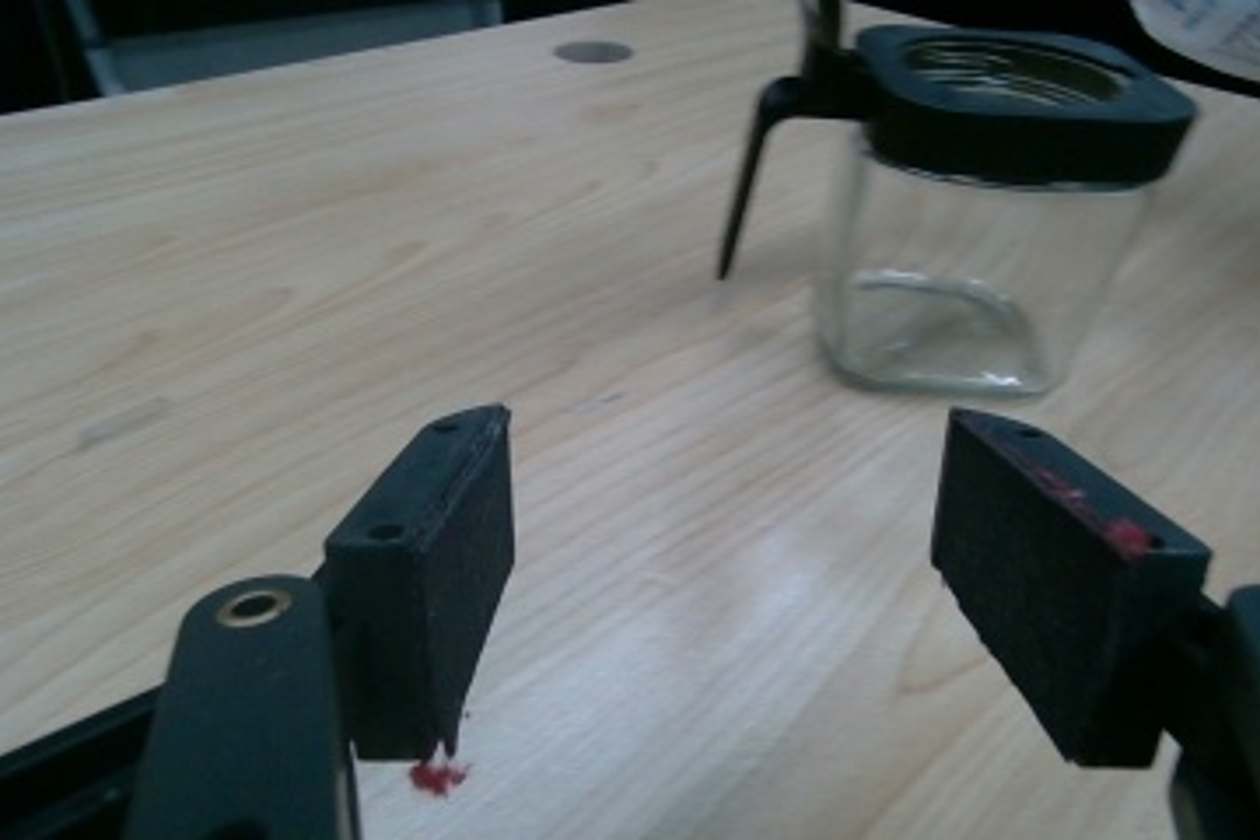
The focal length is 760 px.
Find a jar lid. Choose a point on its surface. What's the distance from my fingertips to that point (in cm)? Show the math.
Where the fingertips would meet: pixel (716, 471), depth ≈ 11.4 cm
Jar lid: pixel (1030, 110), depth ≈ 16.7 cm
Forward = object depth − fingertip depth = 16.7 − 11.4 = 5.3 cm
Right of the fingertips ≈ 7.4 cm
Down from the fingertips ≈ -7.6 cm
Distance = √(forward² + right² + down²) = √(5.3² + 7.4² + (-7.6)²) = 11.9 cm
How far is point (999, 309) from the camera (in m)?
0.198
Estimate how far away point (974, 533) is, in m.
0.093
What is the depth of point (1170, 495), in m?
0.193
